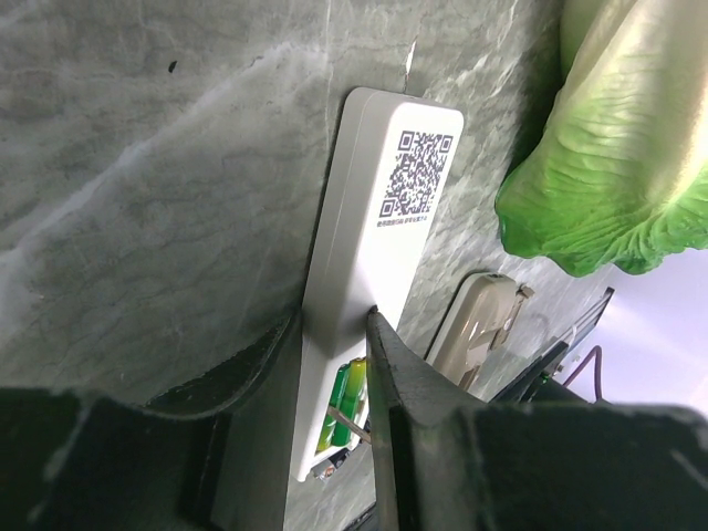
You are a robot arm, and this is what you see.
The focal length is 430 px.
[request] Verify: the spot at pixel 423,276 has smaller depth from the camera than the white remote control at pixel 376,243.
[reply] no
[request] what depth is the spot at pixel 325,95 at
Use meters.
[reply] 0.118 m
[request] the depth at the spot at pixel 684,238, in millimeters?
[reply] 201 mm
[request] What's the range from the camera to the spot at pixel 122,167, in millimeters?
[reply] 90 mm
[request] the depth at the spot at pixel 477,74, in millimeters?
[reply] 162 mm
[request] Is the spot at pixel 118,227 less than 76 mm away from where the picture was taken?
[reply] no
